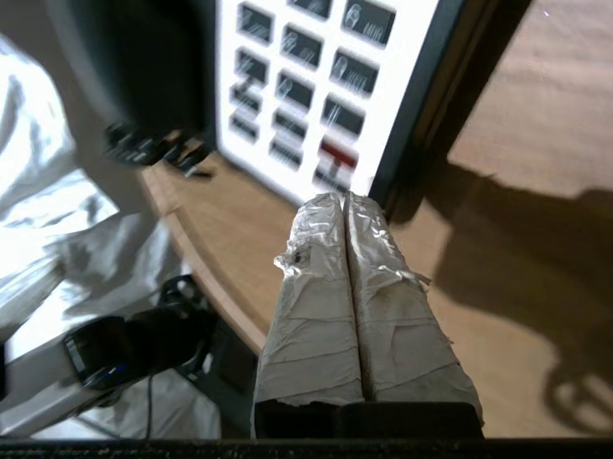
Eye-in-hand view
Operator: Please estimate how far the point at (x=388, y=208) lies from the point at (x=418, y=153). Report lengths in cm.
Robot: Somewhere around 2.1 cm.
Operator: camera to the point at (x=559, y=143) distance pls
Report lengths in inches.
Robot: It's about 5.0 in away.
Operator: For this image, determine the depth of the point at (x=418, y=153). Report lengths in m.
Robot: 0.129 m, roughly.
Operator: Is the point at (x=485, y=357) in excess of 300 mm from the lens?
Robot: No.
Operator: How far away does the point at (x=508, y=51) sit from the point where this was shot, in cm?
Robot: 12.5 cm.
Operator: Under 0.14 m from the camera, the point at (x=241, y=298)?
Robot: No.
